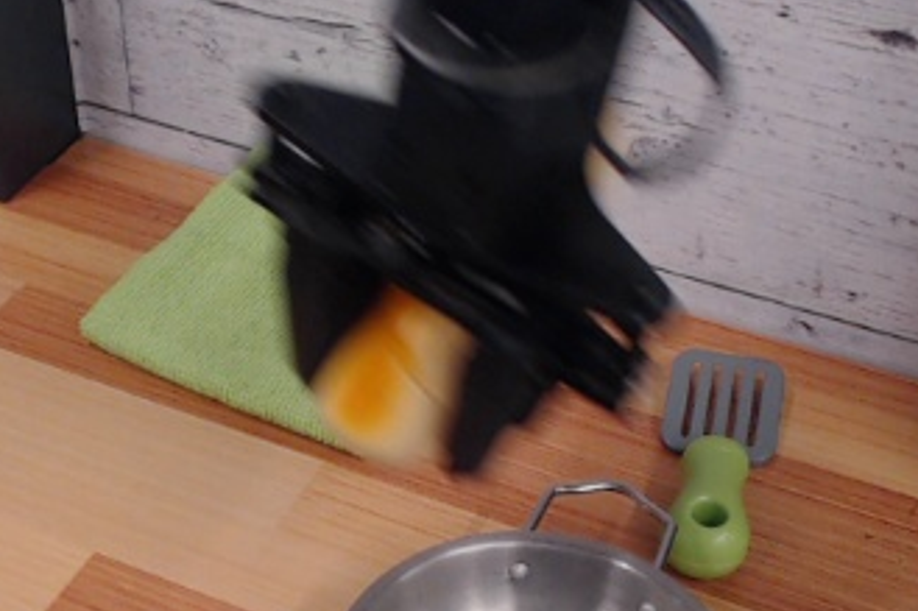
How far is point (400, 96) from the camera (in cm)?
33.2
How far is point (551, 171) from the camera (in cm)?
35.3
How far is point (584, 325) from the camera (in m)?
0.362
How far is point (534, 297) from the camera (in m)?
0.355
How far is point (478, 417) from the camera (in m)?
0.373
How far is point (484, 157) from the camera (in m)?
0.329
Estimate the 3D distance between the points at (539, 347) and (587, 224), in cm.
2.8
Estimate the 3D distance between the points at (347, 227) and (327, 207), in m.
0.006
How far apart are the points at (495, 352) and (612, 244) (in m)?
0.033
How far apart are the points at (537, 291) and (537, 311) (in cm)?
0.5
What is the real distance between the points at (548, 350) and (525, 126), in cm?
5.0
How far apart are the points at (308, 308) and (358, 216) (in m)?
0.025
